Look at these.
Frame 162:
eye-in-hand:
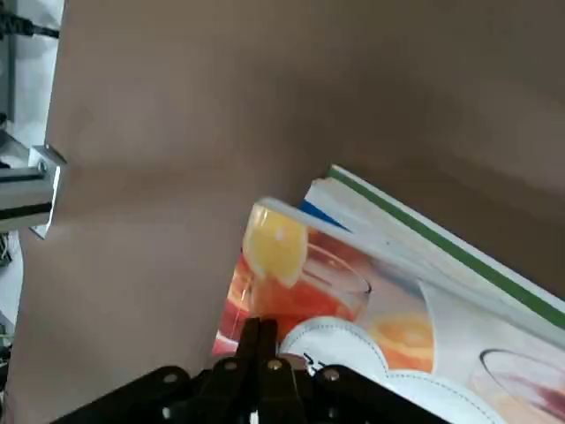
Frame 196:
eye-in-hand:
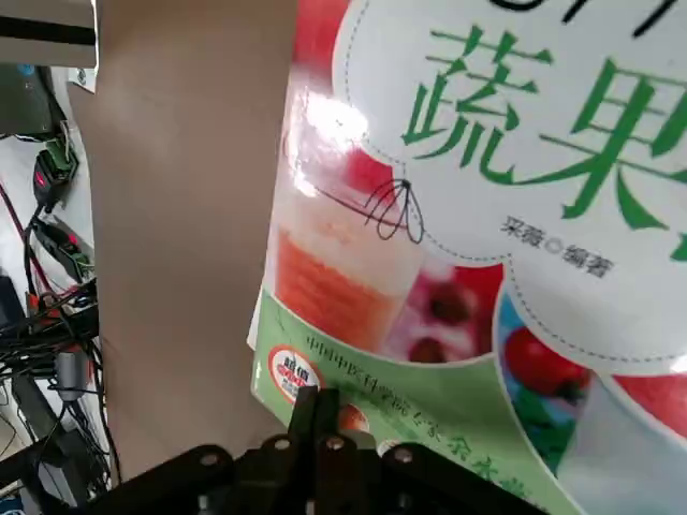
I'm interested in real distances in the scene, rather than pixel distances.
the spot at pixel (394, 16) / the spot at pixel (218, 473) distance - 118 mm
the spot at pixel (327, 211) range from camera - 130 mm
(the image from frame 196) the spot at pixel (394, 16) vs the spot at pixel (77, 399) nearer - the spot at pixel (394, 16)
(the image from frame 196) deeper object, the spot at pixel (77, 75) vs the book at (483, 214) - the spot at pixel (77, 75)
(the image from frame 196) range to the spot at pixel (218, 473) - 99 mm
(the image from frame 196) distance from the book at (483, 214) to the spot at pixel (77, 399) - 618 mm
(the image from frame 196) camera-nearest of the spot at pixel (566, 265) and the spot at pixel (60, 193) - the spot at pixel (566, 265)
